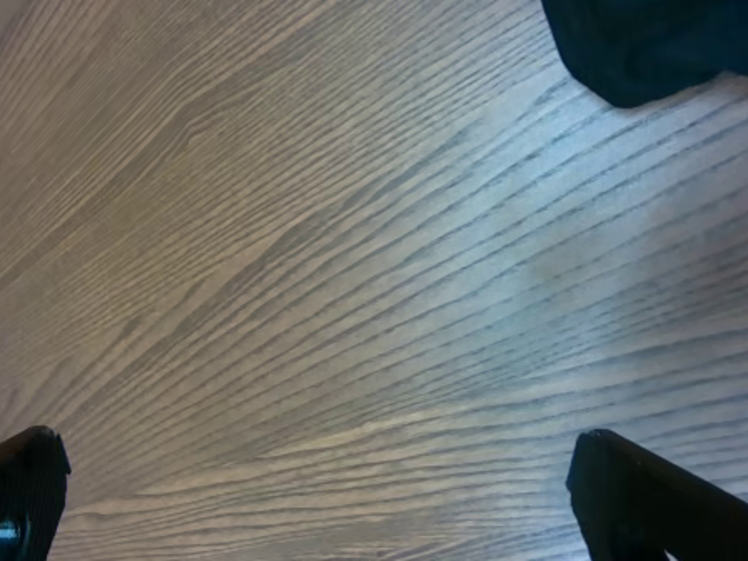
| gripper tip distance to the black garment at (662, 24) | 19.4 cm |
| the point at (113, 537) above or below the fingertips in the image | below |
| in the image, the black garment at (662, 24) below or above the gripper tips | above |
